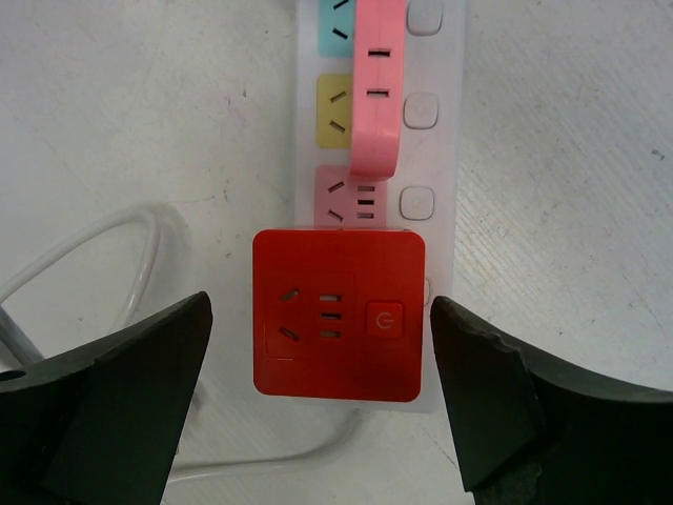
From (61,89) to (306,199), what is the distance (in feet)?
0.545

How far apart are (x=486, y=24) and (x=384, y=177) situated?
123 millimetres

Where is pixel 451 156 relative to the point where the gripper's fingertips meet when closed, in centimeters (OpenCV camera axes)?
(5.9, -6.4, 4.0)

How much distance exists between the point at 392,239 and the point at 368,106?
44 mm

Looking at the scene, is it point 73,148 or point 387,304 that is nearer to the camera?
point 387,304

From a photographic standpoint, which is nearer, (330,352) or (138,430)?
(138,430)

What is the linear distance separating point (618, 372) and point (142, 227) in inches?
10.91

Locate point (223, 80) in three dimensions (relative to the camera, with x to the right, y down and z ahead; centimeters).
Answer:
(-6.3, -9.8, 22.6)

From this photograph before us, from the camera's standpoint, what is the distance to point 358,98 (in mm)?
135

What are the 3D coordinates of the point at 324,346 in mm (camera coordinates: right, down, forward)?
(-4, 30, 142)

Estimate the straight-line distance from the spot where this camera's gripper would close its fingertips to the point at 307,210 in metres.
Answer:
0.063

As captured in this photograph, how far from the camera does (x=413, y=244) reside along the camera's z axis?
13.7 cm

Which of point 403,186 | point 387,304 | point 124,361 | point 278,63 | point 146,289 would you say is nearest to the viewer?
point 124,361

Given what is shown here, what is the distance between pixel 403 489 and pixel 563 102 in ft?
0.753

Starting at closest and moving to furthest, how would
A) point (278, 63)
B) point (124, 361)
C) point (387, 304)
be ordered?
point (124, 361)
point (387, 304)
point (278, 63)

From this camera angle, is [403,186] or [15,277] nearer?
[403,186]

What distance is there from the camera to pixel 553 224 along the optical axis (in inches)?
8.46

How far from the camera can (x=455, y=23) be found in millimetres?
184

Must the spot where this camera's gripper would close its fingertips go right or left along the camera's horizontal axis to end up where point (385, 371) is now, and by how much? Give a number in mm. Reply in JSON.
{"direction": "right", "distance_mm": 23}

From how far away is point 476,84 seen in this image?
0.697ft

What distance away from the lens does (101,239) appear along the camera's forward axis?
24.2cm

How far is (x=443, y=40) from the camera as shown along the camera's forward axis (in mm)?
185

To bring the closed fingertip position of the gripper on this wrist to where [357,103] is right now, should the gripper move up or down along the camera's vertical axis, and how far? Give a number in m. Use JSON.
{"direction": "up", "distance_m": 0.068}

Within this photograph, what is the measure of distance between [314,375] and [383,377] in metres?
0.024

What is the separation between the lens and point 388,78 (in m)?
0.134

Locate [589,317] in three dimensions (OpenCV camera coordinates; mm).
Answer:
(135, 31, 217)

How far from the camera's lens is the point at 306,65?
0.191 metres
